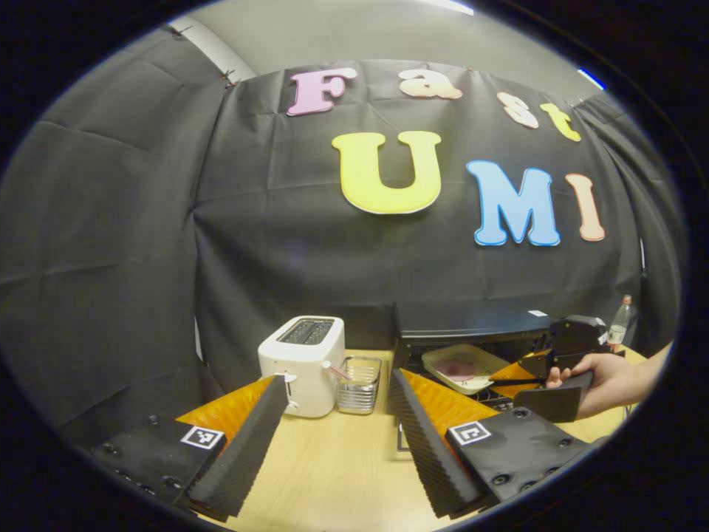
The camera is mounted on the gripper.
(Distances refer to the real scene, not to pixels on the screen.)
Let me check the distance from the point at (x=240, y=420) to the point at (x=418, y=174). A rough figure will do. 772 mm
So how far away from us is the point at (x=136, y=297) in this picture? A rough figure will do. 426 mm
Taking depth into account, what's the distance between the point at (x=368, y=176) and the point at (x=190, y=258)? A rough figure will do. 650 mm
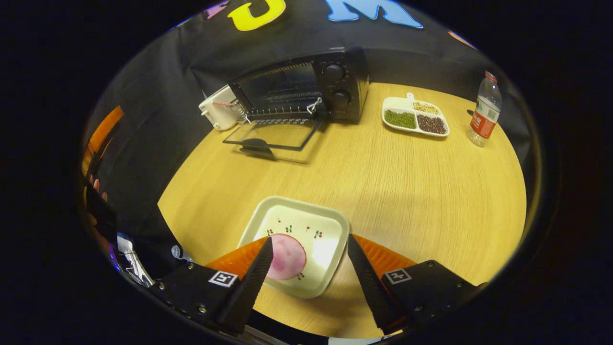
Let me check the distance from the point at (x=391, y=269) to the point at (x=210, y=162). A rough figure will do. 503 mm
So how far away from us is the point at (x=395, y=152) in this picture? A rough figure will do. 239 mm
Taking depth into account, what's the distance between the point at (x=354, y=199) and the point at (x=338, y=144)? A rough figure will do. 135 mm
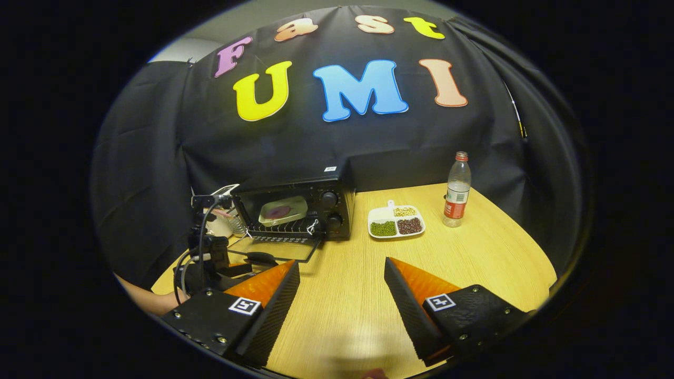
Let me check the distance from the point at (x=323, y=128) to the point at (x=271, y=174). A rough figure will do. 285 mm
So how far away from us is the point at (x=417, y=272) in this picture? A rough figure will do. 106 mm
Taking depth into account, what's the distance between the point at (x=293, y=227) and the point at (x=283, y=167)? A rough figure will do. 383 mm
